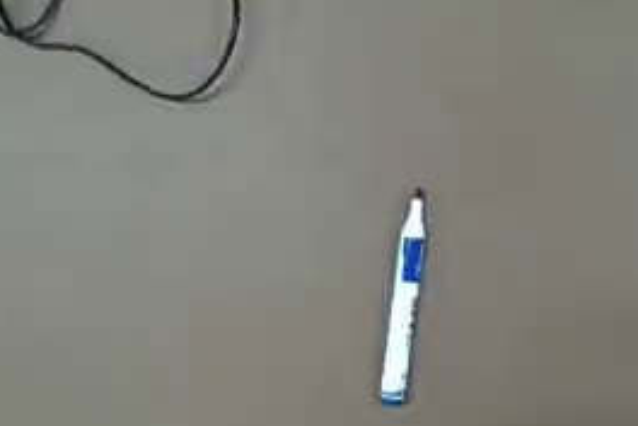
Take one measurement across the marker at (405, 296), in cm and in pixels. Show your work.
Real size ≈ 13.6 cm
Edges: (393, 402), (418, 188)
Size in the image = √((418 - 393)² + (402 - 188)²) = 215 px
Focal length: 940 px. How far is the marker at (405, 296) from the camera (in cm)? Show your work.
Depth = focal length × real size / size in the image = 940 × 13.6 / 215 = 59.5 cm
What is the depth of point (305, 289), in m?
0.60
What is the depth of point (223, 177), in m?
0.60
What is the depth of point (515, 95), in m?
0.59
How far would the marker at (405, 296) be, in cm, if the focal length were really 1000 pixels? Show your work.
Depth = focal length × real size / size in the image = 1000 × 13.6 / 215 = 63.3 cm
